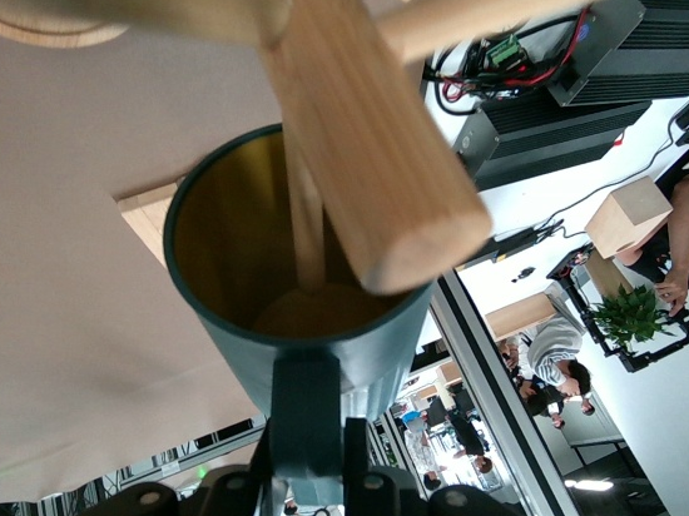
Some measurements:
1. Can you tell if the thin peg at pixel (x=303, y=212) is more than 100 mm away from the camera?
Yes
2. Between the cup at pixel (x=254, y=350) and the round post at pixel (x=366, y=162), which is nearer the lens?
The round post
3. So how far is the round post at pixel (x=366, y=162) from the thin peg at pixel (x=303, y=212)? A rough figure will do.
67 mm
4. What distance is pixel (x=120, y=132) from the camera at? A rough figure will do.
407 mm
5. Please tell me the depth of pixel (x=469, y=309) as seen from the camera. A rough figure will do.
572 mm
